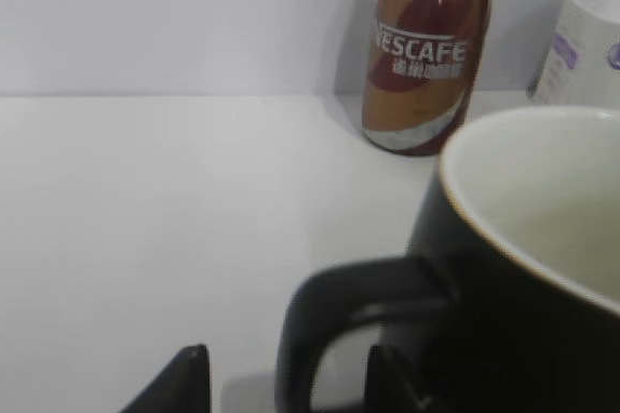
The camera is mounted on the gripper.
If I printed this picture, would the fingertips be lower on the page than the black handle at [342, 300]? Yes.
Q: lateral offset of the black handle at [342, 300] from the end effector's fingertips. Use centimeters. 1.1 centimeters to the right or so.
